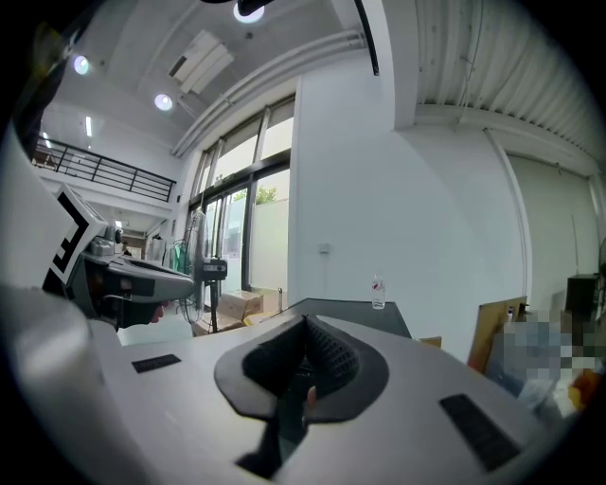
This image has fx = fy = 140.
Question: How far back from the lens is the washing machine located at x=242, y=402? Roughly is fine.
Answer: I don't see the washing machine anywhere in the frame.

